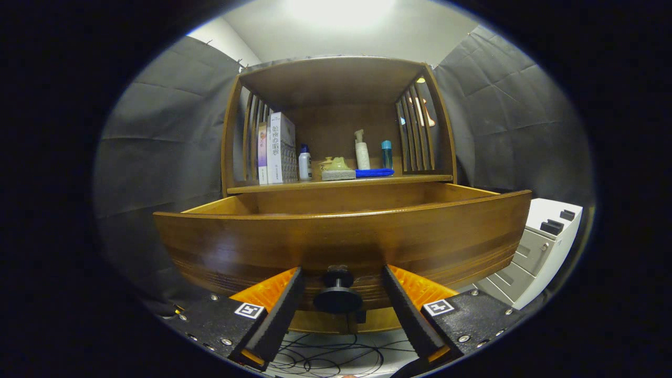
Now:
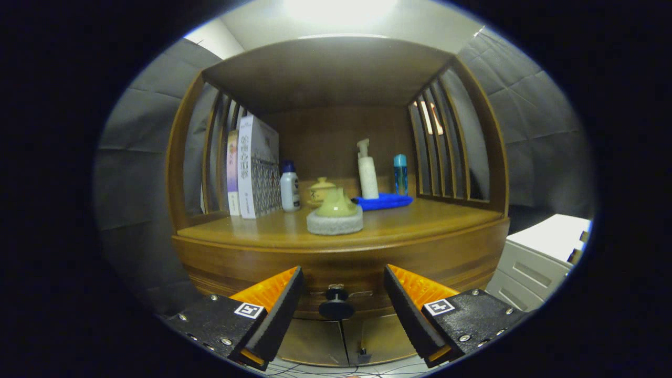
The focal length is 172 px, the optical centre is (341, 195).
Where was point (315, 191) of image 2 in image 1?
[324, 165]
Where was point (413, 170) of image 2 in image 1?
[399, 153]
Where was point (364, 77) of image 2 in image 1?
[359, 84]
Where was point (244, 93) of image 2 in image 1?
[269, 94]
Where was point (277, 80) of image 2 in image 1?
[295, 86]
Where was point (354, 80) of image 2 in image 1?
[352, 86]
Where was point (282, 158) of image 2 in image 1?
[298, 143]
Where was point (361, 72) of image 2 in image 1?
[357, 80]
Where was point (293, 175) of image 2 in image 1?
[307, 154]
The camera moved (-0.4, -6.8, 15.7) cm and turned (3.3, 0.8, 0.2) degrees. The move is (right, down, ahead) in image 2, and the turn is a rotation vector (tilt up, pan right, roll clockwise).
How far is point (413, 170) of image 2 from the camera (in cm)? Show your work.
In image 1: (399, 153)
Lens distortion: too large to triangulate
Estimated depth ≈ 51.0 cm
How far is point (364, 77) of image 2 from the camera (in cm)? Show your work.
In image 1: (359, 84)
Lens distortion: too large to triangulate
Estimated depth ≈ 32.3 cm
